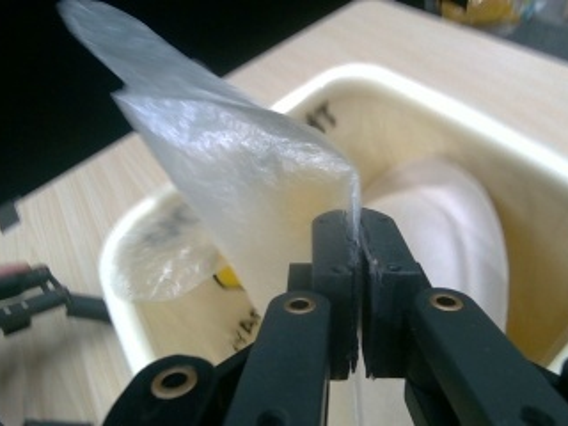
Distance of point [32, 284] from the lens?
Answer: around 29.8cm
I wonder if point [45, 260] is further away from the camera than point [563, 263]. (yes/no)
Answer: yes
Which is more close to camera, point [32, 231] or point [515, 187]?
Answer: point [515, 187]
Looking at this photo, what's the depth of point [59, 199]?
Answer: around 45.0cm
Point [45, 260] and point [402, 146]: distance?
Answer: around 36.6cm
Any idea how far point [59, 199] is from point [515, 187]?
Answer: around 45.7cm
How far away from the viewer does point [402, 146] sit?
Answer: around 20.0cm
